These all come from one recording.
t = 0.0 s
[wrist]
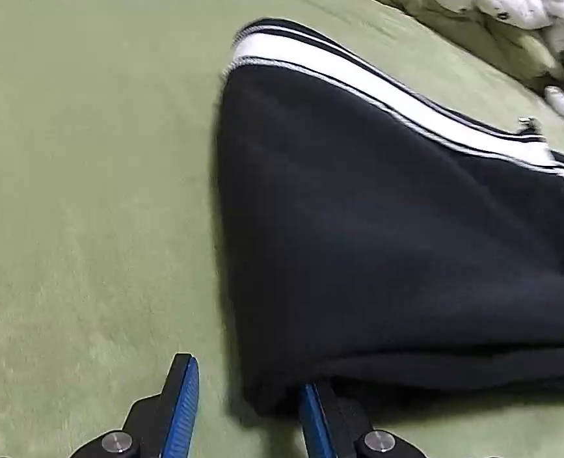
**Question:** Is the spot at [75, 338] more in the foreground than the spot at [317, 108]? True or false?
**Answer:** True.

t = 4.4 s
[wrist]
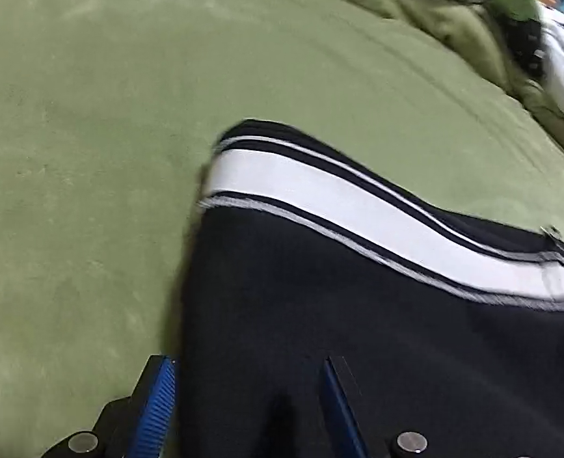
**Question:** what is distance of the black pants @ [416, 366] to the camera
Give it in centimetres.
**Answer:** Estimated at 17 cm.

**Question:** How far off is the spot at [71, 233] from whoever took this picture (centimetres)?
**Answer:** 17 cm.

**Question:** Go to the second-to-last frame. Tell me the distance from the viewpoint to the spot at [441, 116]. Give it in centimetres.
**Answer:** Looks like 28 cm.

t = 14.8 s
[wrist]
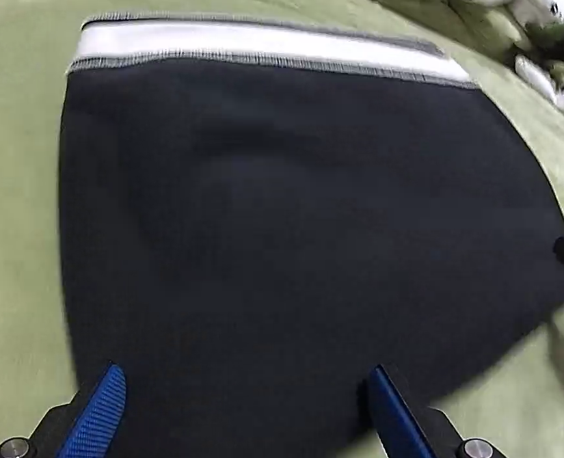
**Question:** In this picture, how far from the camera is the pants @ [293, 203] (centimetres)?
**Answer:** 18 cm or so.

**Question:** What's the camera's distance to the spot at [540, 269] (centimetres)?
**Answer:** It's about 21 cm away.

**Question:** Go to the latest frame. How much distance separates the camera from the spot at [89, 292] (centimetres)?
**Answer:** Close to 14 cm.

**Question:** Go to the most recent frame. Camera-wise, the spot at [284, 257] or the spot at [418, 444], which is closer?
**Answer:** That would be the spot at [418, 444].

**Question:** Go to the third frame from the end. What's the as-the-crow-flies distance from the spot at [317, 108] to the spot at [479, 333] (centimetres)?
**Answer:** Somewhere around 14 cm.

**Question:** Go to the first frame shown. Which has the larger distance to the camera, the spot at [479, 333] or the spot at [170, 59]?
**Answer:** The spot at [170, 59] is the more distant one.

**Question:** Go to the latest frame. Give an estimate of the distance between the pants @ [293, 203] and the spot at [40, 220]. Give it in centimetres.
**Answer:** Around 12 cm.

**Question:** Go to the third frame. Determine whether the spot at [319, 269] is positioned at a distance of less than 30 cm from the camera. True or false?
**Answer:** True.

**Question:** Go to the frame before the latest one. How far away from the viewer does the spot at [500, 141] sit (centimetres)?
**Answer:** Roughly 48 cm.

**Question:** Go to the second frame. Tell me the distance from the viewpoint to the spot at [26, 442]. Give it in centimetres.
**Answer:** 11 cm from the camera.

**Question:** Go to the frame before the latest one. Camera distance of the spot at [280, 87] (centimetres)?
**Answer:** It's 32 cm away.

